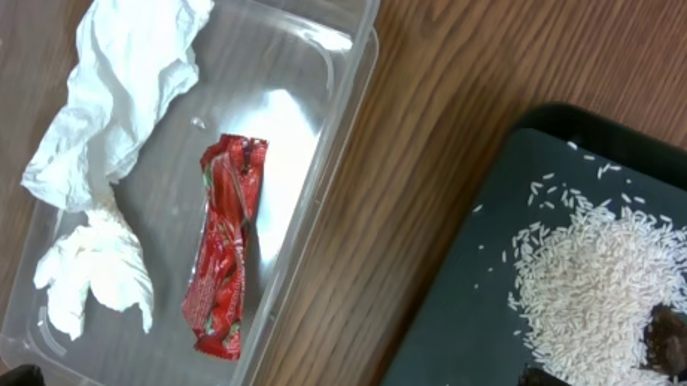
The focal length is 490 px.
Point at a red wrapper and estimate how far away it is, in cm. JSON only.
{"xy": [233, 158], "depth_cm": 30.7}
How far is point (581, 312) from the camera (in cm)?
29.5
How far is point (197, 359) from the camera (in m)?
0.344
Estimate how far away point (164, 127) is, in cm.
33.2
